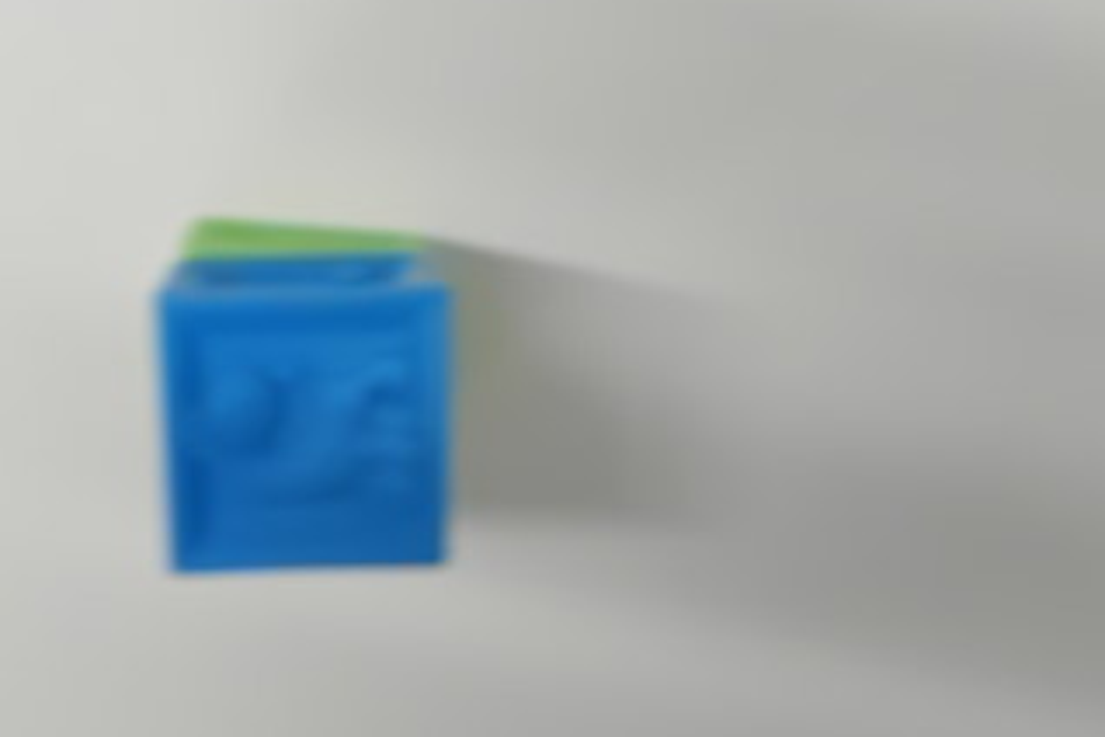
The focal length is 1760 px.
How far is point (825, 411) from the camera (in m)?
0.420
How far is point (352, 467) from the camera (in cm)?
32.6
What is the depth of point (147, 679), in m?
0.441
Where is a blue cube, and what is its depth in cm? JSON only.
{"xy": [304, 363], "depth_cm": 32.3}
